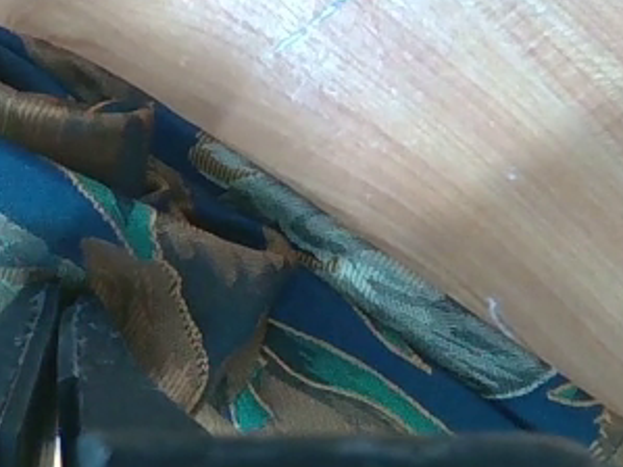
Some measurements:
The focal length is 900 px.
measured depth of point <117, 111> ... 14.4 cm.
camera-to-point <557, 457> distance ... 3.8 cm.
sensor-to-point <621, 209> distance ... 14.2 cm.
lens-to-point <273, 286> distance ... 14.6 cm.
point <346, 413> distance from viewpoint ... 15.2 cm.
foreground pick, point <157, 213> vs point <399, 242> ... Point <157, 213>.
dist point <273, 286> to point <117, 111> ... 3.8 cm.
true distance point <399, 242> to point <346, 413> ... 2.9 cm.
